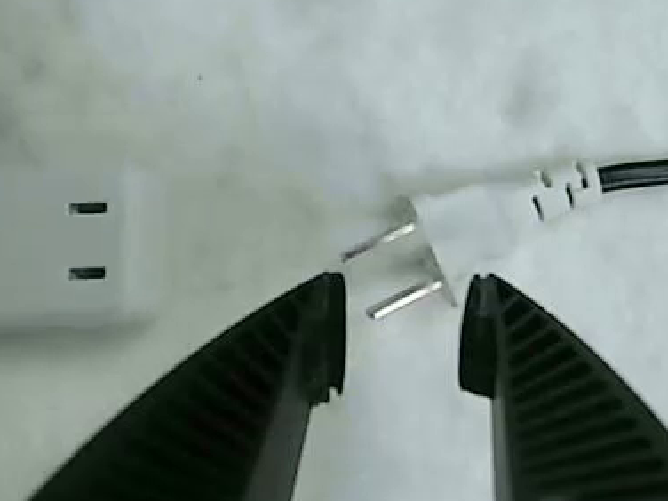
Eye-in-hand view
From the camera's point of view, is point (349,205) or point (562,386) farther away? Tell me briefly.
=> Farther: point (349,205)
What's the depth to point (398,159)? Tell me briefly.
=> Depth: 15.9 centimeters.
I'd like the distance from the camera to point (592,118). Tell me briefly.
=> 15.5 centimeters, roughly.
